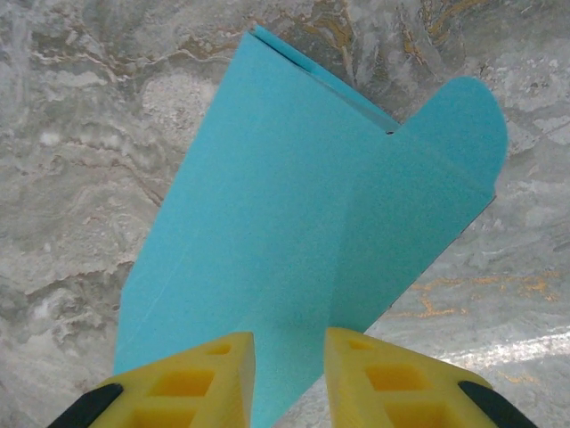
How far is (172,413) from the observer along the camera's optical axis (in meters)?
0.06

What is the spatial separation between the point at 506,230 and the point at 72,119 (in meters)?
0.34

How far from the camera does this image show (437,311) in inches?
7.24

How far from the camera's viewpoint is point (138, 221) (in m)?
0.29

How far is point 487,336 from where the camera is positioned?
174 millimetres

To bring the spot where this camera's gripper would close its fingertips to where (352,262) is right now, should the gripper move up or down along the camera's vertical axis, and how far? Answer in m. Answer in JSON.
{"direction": "up", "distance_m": 0.024}

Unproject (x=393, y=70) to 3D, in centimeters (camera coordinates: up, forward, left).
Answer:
(7.3, 17.7, -5.5)

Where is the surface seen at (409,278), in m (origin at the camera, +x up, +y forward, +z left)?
(-0.015, 0.080, -0.028)

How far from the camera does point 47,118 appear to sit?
32.9 cm

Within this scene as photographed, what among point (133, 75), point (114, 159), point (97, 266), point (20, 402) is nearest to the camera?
point (133, 75)

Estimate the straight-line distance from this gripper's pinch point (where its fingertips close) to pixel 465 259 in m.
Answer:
0.12

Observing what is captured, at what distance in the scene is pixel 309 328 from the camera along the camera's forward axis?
90 millimetres

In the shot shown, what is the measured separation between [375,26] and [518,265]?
13.8 centimetres

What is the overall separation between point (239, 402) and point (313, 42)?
18.5 centimetres

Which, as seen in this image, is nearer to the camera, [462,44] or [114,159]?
[462,44]

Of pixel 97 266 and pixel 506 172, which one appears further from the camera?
pixel 97 266

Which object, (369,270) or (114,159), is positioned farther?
(114,159)

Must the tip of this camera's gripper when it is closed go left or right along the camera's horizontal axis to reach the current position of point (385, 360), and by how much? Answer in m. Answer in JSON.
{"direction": "right", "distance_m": 0.020}

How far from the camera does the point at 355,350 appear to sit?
0.08 meters

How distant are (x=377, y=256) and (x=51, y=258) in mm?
390

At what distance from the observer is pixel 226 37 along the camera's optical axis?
0.22 meters

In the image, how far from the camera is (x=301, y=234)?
0.307 feet

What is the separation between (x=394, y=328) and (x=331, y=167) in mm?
140

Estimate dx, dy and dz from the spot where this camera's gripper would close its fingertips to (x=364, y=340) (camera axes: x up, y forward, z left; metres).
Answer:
(0.006, -0.011, -0.018)

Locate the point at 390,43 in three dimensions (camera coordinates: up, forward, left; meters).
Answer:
(0.087, 0.176, -0.053)

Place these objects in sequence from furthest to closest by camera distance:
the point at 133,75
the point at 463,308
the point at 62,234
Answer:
the point at 62,234 → the point at 133,75 → the point at 463,308

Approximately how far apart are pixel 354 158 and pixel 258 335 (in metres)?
0.06
